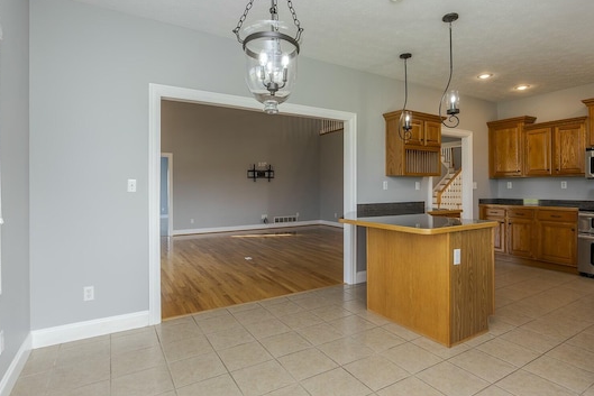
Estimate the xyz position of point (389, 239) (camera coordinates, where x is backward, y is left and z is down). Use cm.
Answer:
(-312, -86, 38)

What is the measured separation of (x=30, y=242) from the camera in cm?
277

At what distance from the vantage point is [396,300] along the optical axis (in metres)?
3.05

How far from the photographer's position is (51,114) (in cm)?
280

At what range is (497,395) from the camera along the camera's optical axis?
2.00 meters

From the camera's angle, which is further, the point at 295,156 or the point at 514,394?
the point at 295,156

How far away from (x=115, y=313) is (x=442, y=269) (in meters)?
2.80

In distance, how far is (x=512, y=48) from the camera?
3582mm

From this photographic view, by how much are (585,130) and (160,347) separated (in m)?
5.96

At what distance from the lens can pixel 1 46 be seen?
209cm

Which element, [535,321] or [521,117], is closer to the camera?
[535,321]

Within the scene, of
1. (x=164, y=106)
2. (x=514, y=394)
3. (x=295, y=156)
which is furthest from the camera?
(x=295, y=156)

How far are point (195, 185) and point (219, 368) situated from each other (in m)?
6.81

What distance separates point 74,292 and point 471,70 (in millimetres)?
4988

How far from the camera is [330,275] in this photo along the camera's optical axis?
475 cm

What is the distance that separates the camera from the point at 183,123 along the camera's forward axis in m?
8.60

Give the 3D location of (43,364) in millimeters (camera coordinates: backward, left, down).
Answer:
(-2560, 1804, 1182)

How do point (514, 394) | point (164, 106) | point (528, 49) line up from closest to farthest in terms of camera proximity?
point (514, 394) → point (528, 49) → point (164, 106)

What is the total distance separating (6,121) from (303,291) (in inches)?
122

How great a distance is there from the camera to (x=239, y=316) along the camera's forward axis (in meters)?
3.32

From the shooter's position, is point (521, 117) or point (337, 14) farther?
point (521, 117)

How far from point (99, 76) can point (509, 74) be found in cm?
485

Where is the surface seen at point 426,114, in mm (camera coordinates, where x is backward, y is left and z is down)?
(-4564, -1796, -1155)
